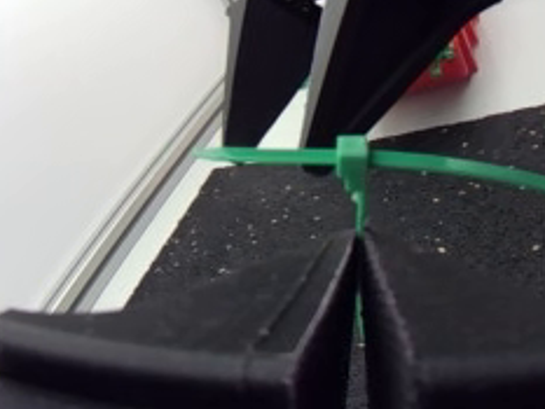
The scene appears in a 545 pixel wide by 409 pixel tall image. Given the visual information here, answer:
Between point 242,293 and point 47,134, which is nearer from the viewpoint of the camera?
point 242,293

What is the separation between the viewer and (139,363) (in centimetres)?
4.3

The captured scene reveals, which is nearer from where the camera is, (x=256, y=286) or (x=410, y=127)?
(x=256, y=286)

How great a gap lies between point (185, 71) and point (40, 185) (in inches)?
12.91

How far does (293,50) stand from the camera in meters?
0.228

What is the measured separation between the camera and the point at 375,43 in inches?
6.23

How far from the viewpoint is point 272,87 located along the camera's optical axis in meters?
0.228

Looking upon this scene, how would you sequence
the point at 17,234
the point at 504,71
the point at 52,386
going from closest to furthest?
the point at 52,386 → the point at 504,71 → the point at 17,234

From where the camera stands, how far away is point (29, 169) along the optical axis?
599mm

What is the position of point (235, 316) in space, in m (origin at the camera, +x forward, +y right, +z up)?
(0.056, -0.004, -0.012)

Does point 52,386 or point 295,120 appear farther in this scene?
point 295,120

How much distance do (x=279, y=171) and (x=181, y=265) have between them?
151 mm

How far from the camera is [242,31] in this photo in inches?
8.79

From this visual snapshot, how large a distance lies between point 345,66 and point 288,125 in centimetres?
54.8

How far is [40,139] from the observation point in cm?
61.5

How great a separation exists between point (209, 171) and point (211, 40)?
293mm

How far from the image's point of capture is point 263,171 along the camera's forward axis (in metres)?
0.610

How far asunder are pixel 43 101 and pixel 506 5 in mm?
636

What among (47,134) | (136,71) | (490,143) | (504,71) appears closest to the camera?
(490,143)

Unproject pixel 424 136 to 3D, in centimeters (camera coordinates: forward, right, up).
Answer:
(49.6, 14.7, 6.4)

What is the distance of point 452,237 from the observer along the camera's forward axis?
382mm

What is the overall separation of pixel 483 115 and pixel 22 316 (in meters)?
0.505

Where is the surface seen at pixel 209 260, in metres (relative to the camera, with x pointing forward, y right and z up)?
(0.529, -0.064, -0.057)
